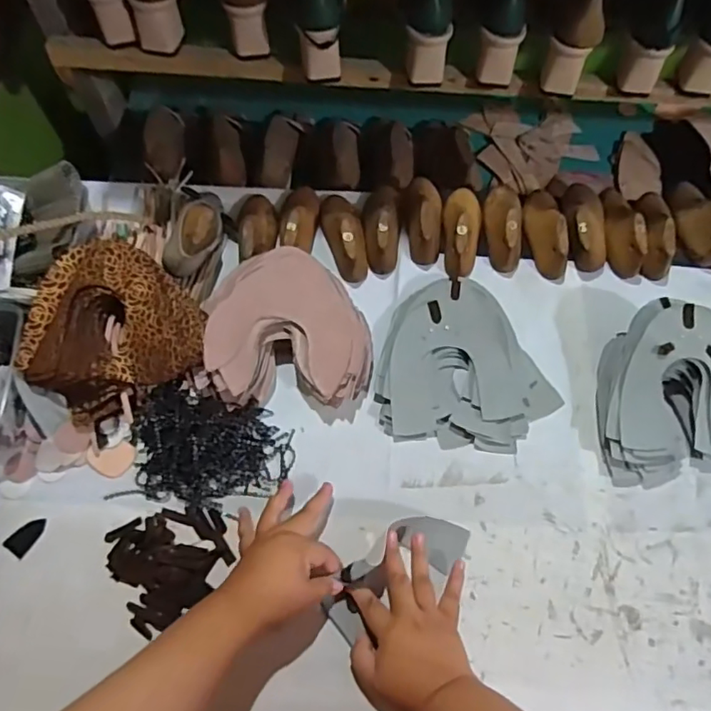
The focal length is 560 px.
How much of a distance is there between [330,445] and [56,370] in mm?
306

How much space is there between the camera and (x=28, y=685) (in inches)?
21.17

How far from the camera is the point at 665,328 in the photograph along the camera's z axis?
0.630 meters

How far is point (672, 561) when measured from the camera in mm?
579

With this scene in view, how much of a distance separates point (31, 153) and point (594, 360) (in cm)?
107.8

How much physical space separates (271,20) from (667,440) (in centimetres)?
71.1

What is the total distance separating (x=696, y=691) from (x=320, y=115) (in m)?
1.053

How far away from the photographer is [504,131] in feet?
3.545

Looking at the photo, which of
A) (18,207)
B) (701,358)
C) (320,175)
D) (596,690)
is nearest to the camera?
(596,690)

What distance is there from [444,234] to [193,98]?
64.2 cm

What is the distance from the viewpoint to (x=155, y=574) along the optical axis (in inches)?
22.89

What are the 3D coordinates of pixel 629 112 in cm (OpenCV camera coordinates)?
(53.0, -46.3, 110.2)

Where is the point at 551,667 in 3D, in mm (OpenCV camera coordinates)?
(198, 314, 529)

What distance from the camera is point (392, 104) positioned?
113.6cm

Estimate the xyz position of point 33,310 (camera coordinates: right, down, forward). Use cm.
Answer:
(-34.9, -4.5, 63.6)

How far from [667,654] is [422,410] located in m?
0.361

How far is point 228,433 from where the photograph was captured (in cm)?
63.8

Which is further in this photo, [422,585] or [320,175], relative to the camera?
[320,175]

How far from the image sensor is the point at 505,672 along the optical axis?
524 millimetres

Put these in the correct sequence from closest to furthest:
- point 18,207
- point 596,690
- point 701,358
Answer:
point 596,690
point 701,358
point 18,207

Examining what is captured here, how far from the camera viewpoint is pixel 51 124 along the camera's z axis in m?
1.164

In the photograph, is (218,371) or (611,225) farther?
(611,225)

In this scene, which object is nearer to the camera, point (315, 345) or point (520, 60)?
point (315, 345)
